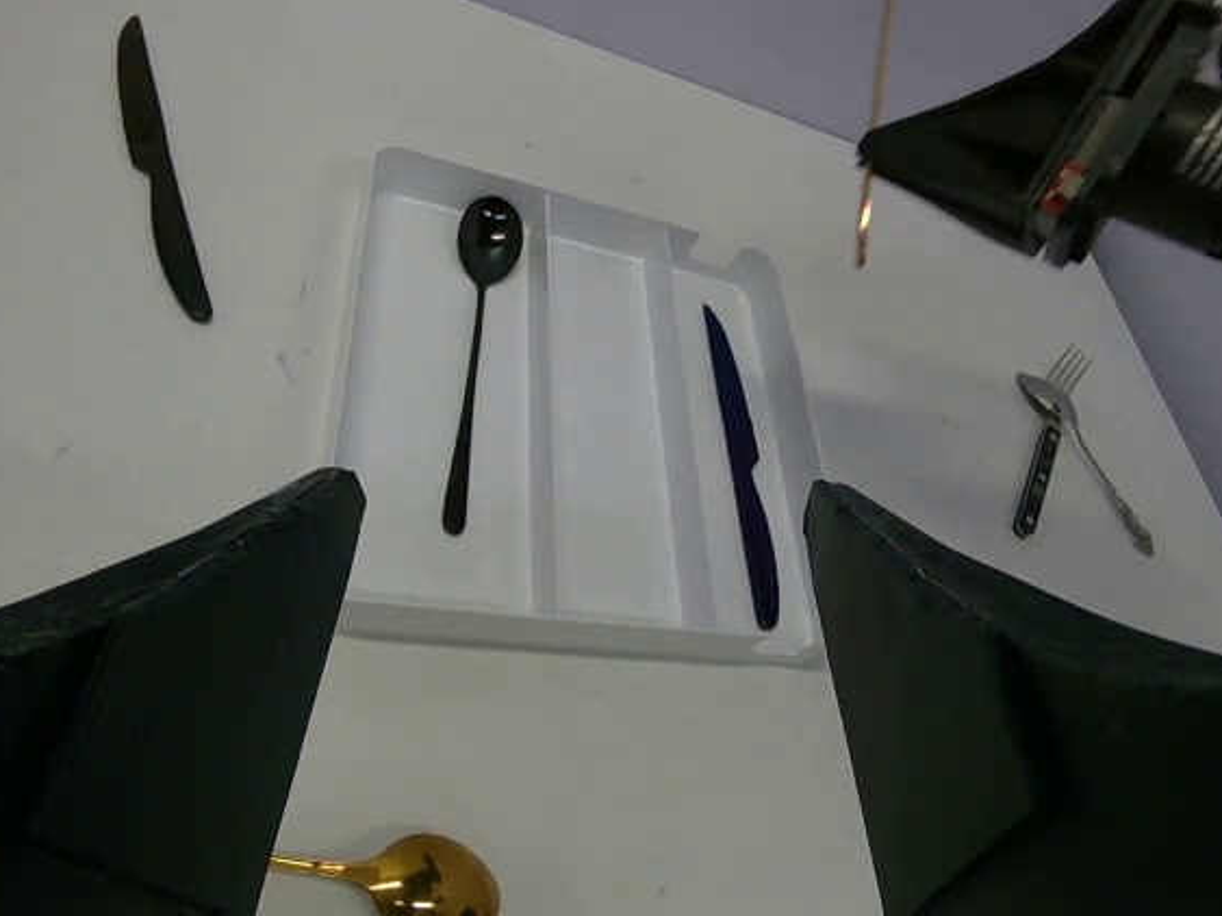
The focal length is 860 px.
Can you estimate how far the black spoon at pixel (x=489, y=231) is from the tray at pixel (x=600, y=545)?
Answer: 185 millimetres
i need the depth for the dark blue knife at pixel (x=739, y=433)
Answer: 507 millimetres
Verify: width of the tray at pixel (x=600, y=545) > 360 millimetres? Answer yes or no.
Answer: no
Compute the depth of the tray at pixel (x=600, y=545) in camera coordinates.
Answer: 429 millimetres
